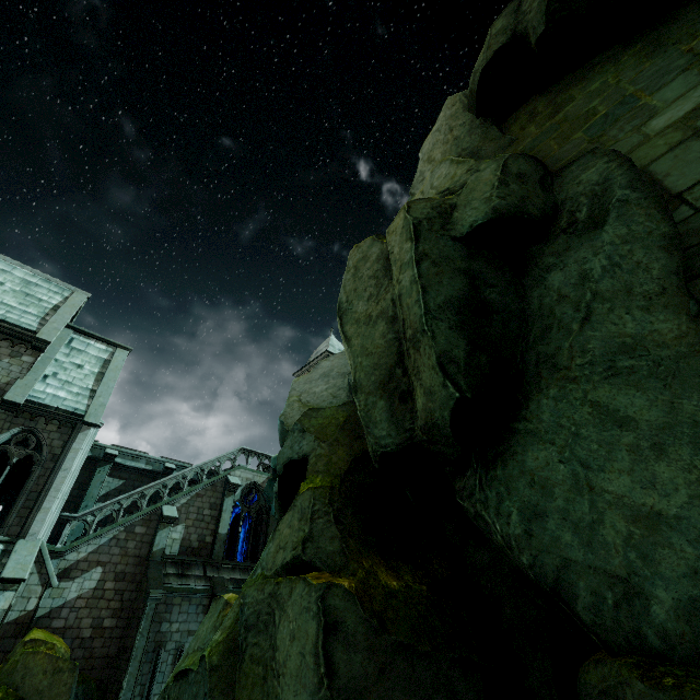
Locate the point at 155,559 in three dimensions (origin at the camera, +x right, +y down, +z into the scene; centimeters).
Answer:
(-940, 1015, 1695)

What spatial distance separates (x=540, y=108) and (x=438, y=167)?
2337 mm

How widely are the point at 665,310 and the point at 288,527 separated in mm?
6417

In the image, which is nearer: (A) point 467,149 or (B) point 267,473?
(A) point 467,149

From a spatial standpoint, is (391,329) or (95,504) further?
(95,504)

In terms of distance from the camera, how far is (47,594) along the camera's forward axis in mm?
14305

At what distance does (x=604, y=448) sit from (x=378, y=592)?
348 cm

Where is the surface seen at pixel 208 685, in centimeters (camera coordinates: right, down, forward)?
(-206, 488, 509)

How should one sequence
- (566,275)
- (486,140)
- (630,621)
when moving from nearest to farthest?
(630,621), (566,275), (486,140)

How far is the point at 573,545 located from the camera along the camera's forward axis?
141 inches

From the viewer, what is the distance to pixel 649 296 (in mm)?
4324

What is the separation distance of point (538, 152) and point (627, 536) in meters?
6.91

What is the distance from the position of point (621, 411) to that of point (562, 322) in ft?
4.50

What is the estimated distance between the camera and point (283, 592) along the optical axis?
536 centimetres

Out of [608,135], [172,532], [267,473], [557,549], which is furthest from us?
[267,473]

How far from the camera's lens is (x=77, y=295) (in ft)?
70.4

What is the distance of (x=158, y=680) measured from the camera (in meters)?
14.6

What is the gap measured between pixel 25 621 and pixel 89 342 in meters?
13.8

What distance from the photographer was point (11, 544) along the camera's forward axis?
1372cm

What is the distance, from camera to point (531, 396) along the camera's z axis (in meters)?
4.63

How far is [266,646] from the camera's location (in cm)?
511

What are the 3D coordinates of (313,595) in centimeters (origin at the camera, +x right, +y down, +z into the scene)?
(-49, 331, 472)
